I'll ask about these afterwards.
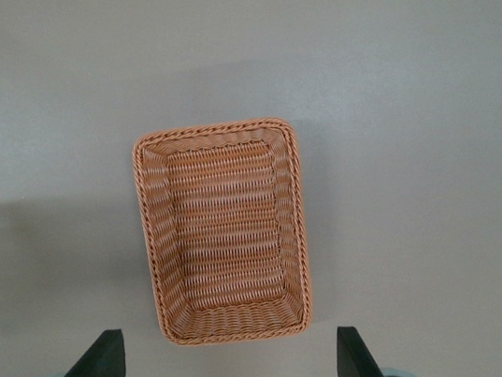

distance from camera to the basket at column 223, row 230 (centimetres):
60.6
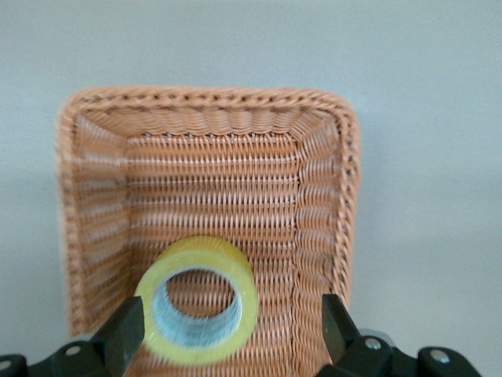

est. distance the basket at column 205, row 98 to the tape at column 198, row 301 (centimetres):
21.0
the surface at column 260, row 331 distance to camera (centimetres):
32.9
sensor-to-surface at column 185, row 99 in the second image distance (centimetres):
24.2
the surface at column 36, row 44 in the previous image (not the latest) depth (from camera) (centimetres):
58.2
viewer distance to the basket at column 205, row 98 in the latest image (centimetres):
24.3
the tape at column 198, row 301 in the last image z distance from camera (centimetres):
32.2
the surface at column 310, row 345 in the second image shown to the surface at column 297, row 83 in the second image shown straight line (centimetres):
26.7
